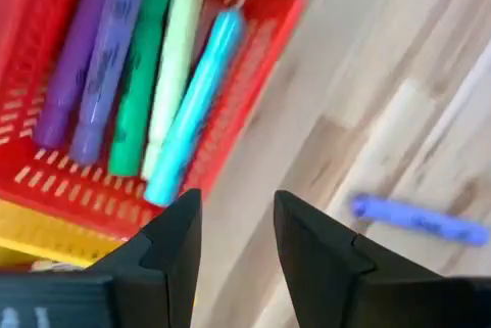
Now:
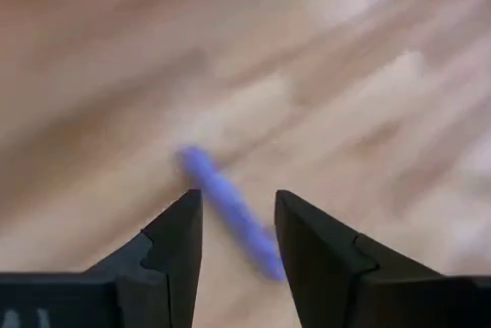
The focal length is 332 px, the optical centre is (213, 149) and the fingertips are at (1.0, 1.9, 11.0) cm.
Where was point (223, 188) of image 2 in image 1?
[396, 209]
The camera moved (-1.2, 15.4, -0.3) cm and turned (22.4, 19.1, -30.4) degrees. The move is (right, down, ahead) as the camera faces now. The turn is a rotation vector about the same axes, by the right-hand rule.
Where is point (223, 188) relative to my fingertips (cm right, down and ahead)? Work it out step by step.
Same point in image 1: (396, 209)
Lens distortion: small
With the camera's turn undone = (396, 209) rotated by (-22.4, -19.1, 30.4) degrees = (202, 411)
Disparity in y = 411 - 188 = 223 px
Pixels from centre = 411 - 149 = 262 px
Depth = (focal length · move down - pixels from centre · move ahead) / disparity = (332 · 15.4 - 262 · (-0.3)) / 223 = (5112.8 - (-78.6)) / 223 = 5191.4 / 223 = 23.3 cm
Right of the camera = (x - centre x) · depth / focal length = (223 - 213) · 23.3 / 332 = 0.7 cm
Down from the camera = (y - centre y) · depth / focal length = (188 - 149) · 23.3 / 332 = 2.7 cm
Offset = (right, down, depth) - fingertips = (0.7, 2.7, 23.3) - (1.0, 1.9, 11.0) = (-0.3, 0.8, 12.3) cm
Between the fingers? no
